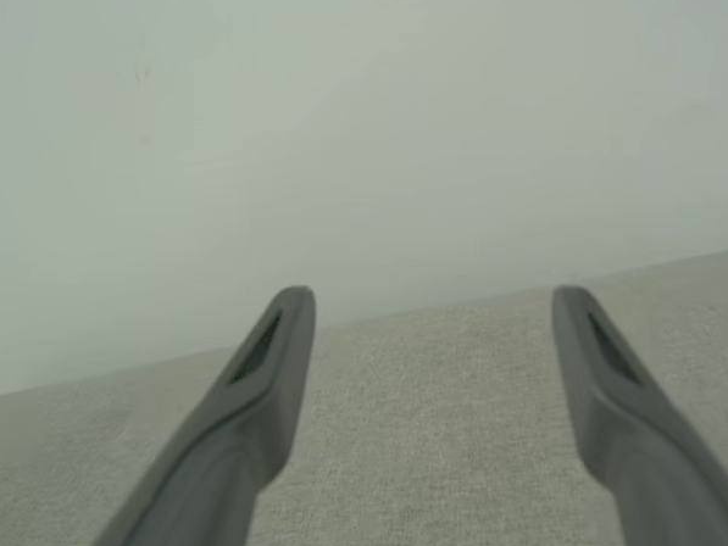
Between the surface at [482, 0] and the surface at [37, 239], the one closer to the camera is the surface at [482, 0].
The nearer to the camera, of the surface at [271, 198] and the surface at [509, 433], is the surface at [509, 433].
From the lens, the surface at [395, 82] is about 60 centimetres away.
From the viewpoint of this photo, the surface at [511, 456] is 30 centimetres away.
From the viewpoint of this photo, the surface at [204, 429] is 8 centimetres away.
